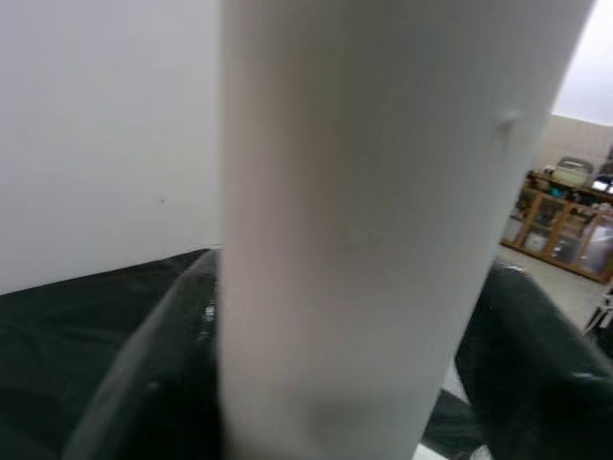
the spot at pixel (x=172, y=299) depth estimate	0.06 m
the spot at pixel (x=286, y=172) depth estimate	0.06 m
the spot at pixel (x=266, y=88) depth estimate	0.06 m
